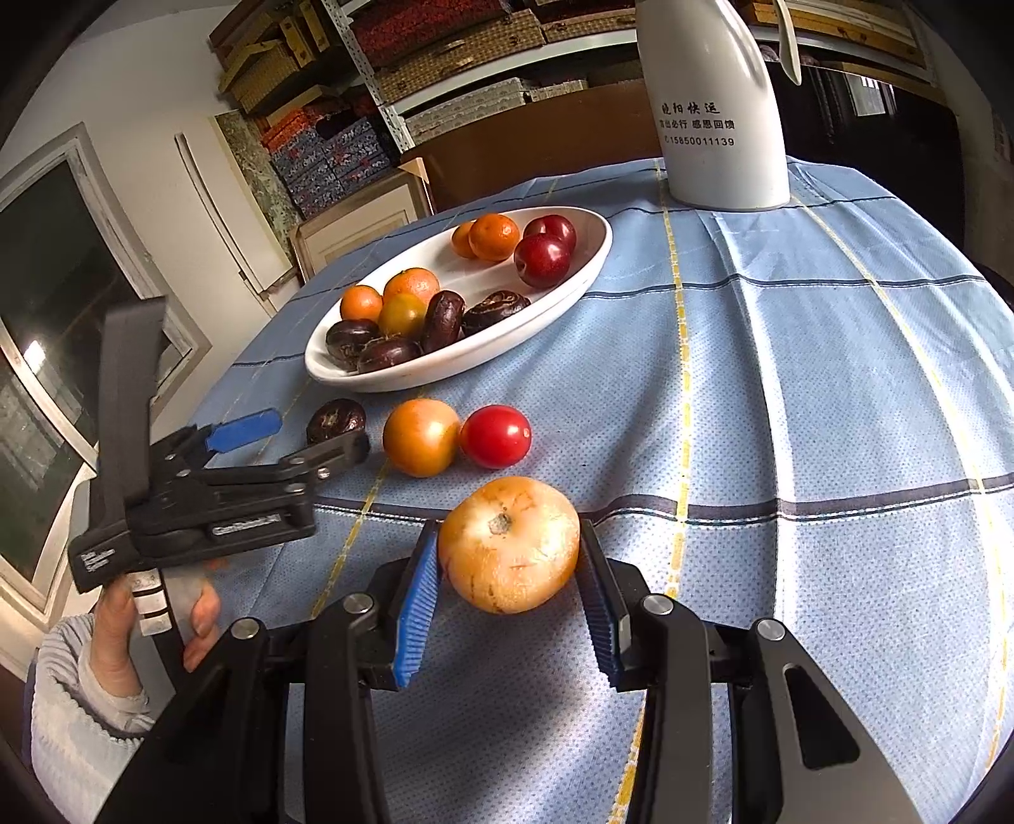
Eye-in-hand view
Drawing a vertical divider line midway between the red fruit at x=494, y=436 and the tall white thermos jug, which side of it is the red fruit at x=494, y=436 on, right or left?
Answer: Left.
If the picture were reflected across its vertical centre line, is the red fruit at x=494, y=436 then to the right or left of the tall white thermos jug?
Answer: Right.
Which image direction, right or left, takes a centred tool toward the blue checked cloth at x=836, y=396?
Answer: Right.
